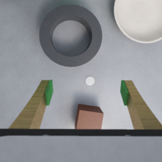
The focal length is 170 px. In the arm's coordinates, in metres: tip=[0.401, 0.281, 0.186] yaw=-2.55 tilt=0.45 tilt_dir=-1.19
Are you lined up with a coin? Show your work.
Coin: pixel (89, 81)
Spot straight below the gripper: (74, 68)
Gap right in the image ≈ 0.031 m
Gap up in the image ≈ -0.026 m
Image right, in the arm's axes = (cos(yaw), sin(yaw)) = (cos(-2.55), sin(-2.55)) = (-0.830, -0.558)
Image up, in the arm's axes = (-sin(yaw), cos(yaw)) = (0.558, -0.830)
Move = gap right × image right + gap up × image up = 0.031 × (-0.830, -0.558) + (-0.026) × (0.558, -0.830) = (-0.040, 0.004) m
Goal = tip + move = (0.401, 0.281) + (-0.040, 0.004) = (0.361, 0.285) m
Distance to move = √((-0.040)² + 0.004²) = 0.040 m
Lined up (within 0.02 m)? 0.040 ≥ 0.02, so no
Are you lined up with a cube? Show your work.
Cube: pixel (89, 117)
Spot straight below the gripper: (74, 68)
Gap right in the image ≈ 0.025 m
Gap up in the image ≈ -0.085 m
Image right, in the arm's axes = (cos(yaw), sin(yaw)) = (cos(-2.55), sin(-2.55)) = (-0.830, -0.558)
Image up, in the arm's axes = (-sin(yaw), cos(yaw)) = (0.558, -0.830)
Move = gap right × image right + gap up × image up = 0.025 × (-0.830, -0.558) + (-0.085) × (0.558, -0.830) = (-0.068, 0.057) m
Goal = tip + move = (0.401, 0.281) + (-0.068, 0.057) = (0.333, 0.338) m
Distance to move = √((-0.068)² + 0.057²) = 0.089 m
Lined up (within 0.02 m)? 0.089 ≥ 0.02, so no
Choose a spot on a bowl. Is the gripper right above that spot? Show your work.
Bowl: pixel (145, 11)
Spot straight below the gripper: (74, 68)
Gap right in the image ≈ 0.150 m
Gap up in the image ≈ 0.122 m
Image right, in the arm's axes = (cos(yaw), sin(yaw)) = (cos(-2.55), sin(-2.55)) = (-0.830, -0.558)
Image up, in the arm's axes = (-sin(yaw), cos(yaw)) = (0.558, -0.830)
Move = gap right × image right + gap up × image up = 0.150 × (-0.830, -0.558) + 0.122 × (0.558, -0.830) = (-0.056, -0.185) m
Goal = tip + move = (0.401, 0.281) + (-0.056, -0.185) = (0.345, 0.096) m
Distance to move = √((-0.056)² + (-0.185)²) = 0.193 m
Lined up (within 0.02 m)? 0.193 ≥ 0.02, so no
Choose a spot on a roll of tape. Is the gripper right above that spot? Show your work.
Roll of tape: pixel (77, 16)
Spot straight below the gripper: (74, 68)
Gap right in the image ≈ 0.002 m
Gap up in the image ≈ 0.098 m
Image right, in the arm's axes = (cos(yaw), sin(yaw)) = (cos(-2.55), sin(-2.55)) = (-0.830, -0.558)
Image up, in the arm's axes = (-sin(yaw), cos(yaw)) = (0.558, -0.830)
Move = gap right × image right + gap up × image up = 0.002 × (-0.830, -0.558) + 0.098 × (0.558, -0.830) = (0.053, -0.082) m
Goal = tip + move = (0.401, 0.281) + (0.053, -0.082) = (0.454, 0.199) m
Distance to move = √(0.053² + (-0.082)²) = 0.098 m
Lined up (within 0.02 m)? 0.098 ≥ 0.02, so no
